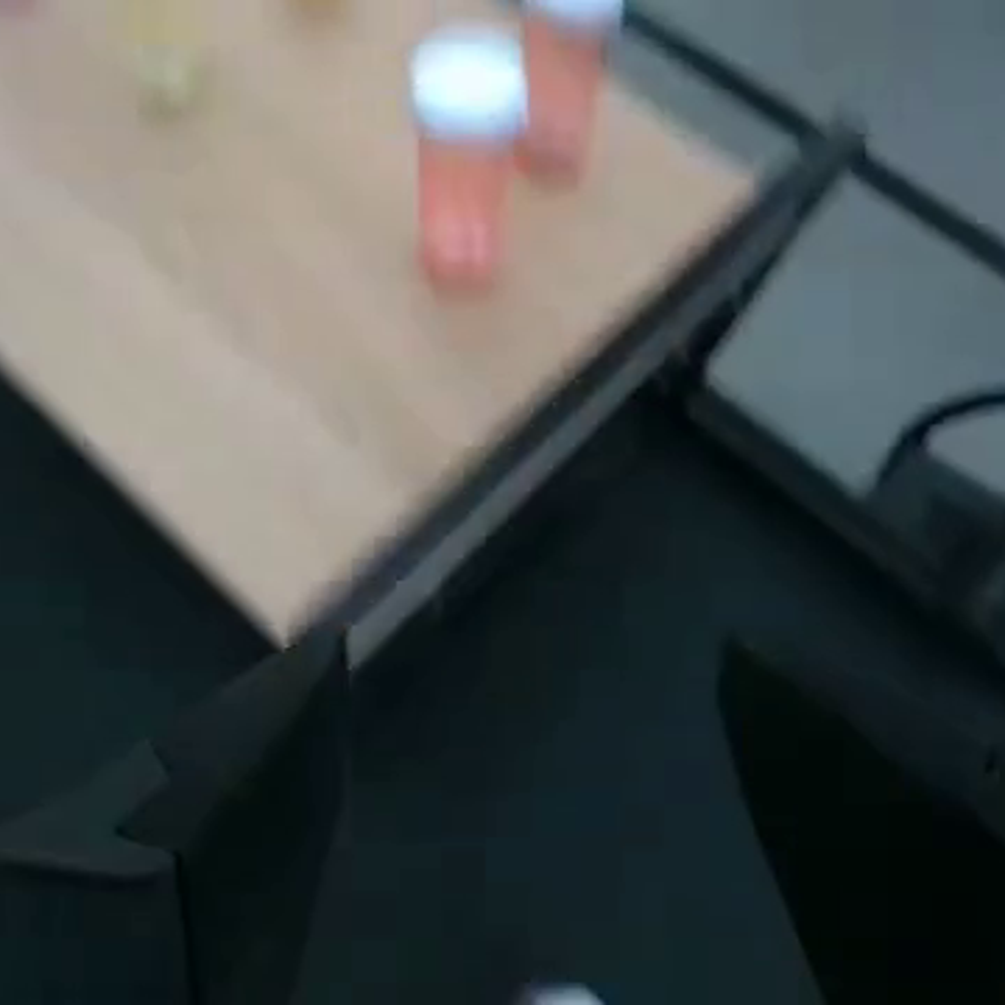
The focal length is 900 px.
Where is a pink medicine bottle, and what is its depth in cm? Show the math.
Position in the image: (470, 87)
Endpoints: (420, 157), (512, 157)
Apparent size = 512 - 420 = 92 px
Real size ≈ 2.2 cm
Distance = focal length × real size / apparent size = 900 × 2.2 / 92 = 21.5 cm
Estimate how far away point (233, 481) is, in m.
0.227
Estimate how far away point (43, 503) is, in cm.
37.9
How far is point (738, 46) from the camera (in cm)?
171.5
